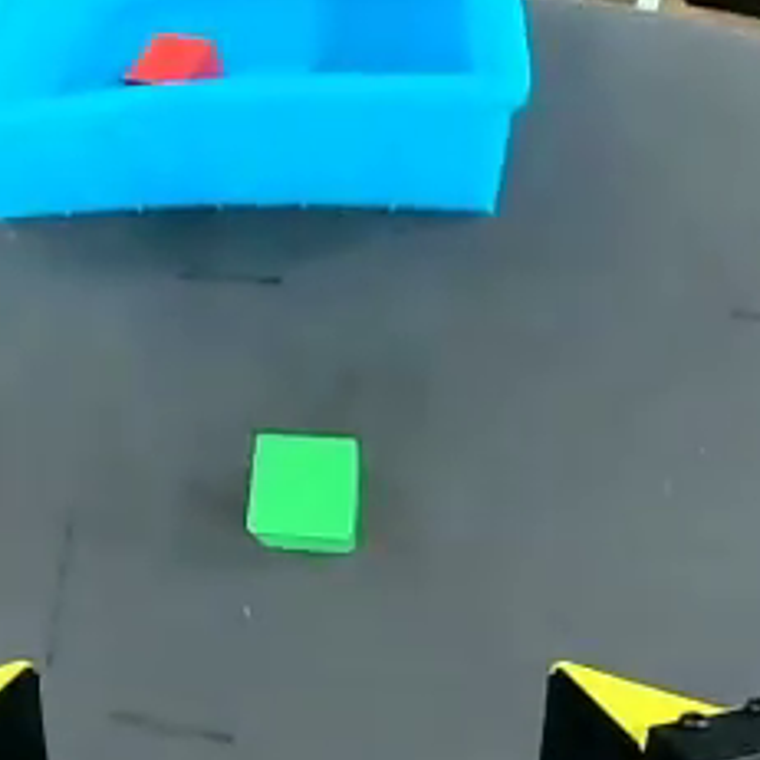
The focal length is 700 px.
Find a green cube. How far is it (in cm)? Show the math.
Position in the image: (307, 478)
Opposite edges: (301, 551), (307, 436)
Apparent span = sqrt((307 - 301)**2 + (551 - 436)**2) = 115 px
Actual span ~ 3.2 cm
Distance = focal length * actual span / apparent span = 700 * 3.2 / 115 = 19.5 cm
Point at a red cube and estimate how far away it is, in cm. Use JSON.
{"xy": [176, 57], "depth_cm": 25.6}
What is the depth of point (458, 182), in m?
0.234
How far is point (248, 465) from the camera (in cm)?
22.7
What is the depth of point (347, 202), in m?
0.254
